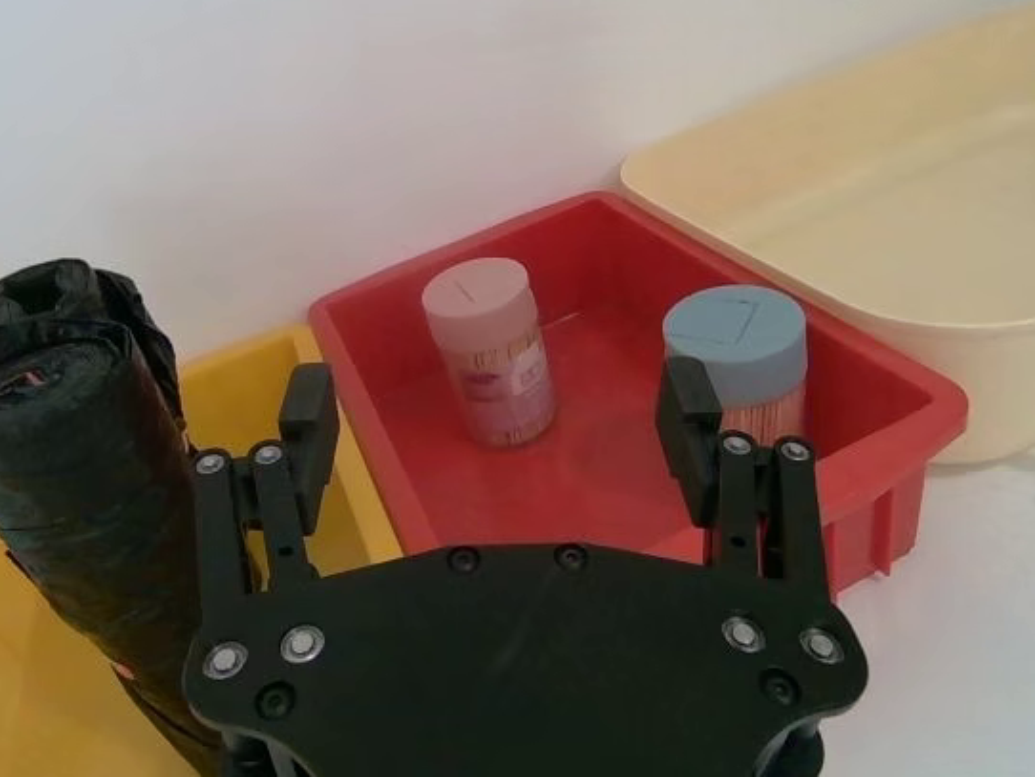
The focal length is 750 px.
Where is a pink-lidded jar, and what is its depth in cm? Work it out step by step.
Location: (480, 304)
Edge pixels: (466, 261), (520, 443)
Apparent size = √((520 - 466)² + (443 - 261)²) = 190 px
Actual size ≈ 9.2 cm
Depth = focal length · actual size / apparent size = 750 · 9.2 / 190 = 36.3 cm
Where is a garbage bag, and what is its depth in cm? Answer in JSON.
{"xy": [63, 438], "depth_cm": 17.4}
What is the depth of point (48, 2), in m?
0.298
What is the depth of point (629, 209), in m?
0.407
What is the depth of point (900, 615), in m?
0.263
